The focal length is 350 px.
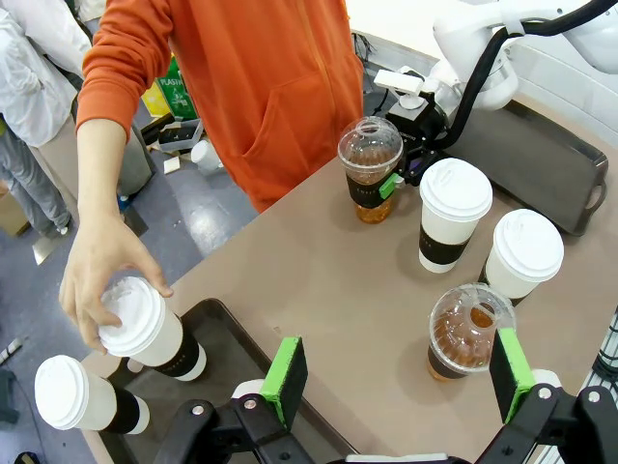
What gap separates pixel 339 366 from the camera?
0.45 m

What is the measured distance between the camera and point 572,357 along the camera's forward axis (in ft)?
1.28

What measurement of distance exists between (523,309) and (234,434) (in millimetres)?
499

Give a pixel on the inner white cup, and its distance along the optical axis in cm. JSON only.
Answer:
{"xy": [159, 338], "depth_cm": 34.6}

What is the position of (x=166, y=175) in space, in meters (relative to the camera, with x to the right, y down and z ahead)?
(-0.894, -0.387, 2.056)

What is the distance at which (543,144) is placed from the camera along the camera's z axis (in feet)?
2.03

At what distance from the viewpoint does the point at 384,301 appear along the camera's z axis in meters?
0.50

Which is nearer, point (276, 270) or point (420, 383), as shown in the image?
point (420, 383)

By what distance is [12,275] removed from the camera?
1.84 meters

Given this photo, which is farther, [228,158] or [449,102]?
[228,158]

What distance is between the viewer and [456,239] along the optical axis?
41.7 centimetres

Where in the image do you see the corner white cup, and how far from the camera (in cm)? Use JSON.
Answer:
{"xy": [82, 400], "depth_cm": 29.8}

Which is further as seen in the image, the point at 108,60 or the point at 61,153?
the point at 61,153

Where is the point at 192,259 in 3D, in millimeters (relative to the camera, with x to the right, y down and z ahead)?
(-579, 111, 1677)

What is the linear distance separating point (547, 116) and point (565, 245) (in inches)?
14.84

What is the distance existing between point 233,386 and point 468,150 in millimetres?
599

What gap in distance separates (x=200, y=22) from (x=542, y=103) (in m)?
0.80

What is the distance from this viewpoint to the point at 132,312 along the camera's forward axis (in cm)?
34.2

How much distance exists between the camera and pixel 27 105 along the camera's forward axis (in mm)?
1078
